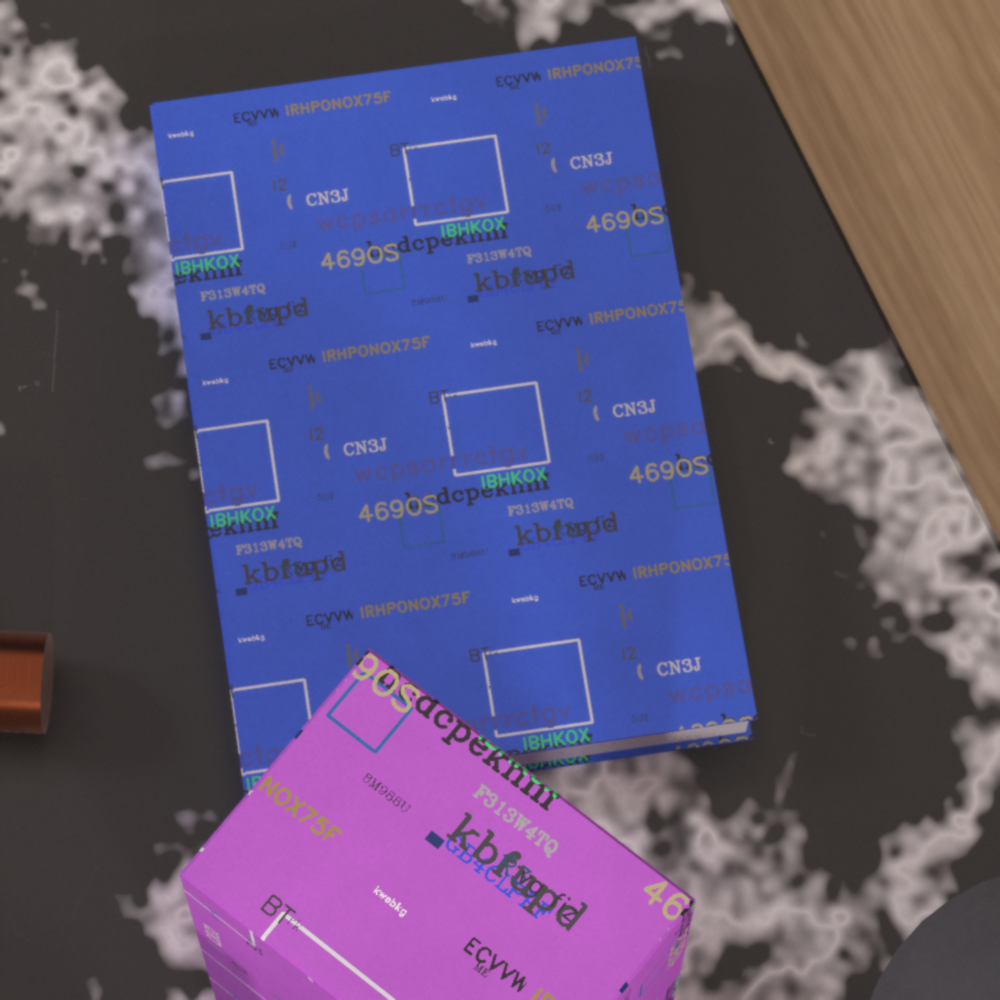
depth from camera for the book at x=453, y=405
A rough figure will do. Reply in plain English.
The camera is 1116mm from the book at x=453, y=405.
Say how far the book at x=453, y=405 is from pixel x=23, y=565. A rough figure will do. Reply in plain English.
approx 123mm
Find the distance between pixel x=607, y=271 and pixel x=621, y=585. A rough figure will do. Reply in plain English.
Just about 89mm.
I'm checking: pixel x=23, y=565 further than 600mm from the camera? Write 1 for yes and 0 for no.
1
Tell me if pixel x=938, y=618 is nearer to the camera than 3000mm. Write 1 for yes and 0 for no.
1
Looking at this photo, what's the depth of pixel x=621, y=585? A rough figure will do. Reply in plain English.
1100mm or so.
